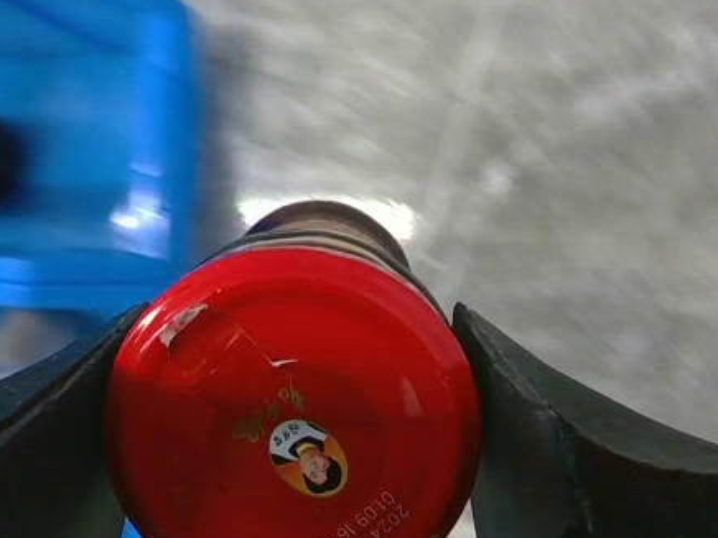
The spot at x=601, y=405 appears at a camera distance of 3.6 inches.
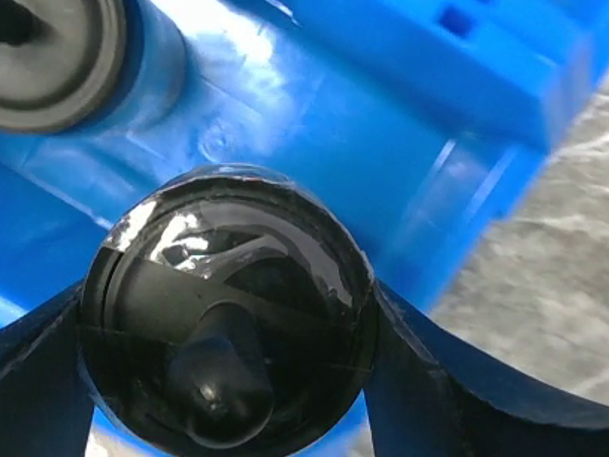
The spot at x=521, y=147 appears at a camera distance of 8.9 inches.
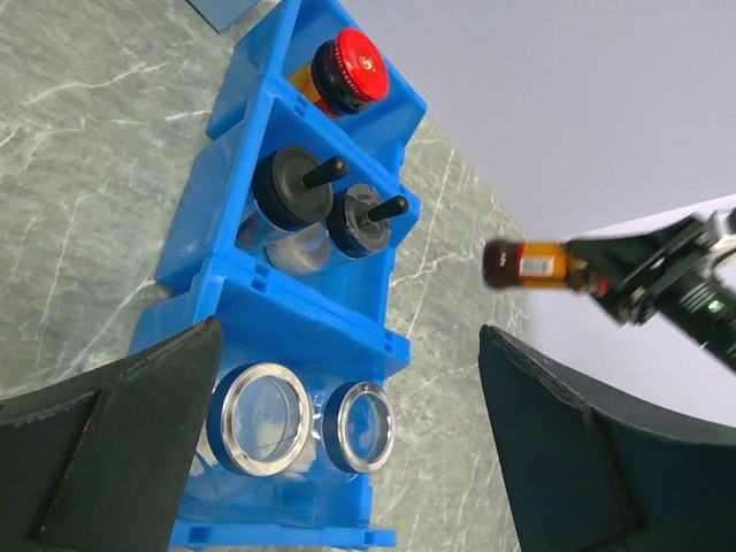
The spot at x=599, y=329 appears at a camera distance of 36.0 inches.
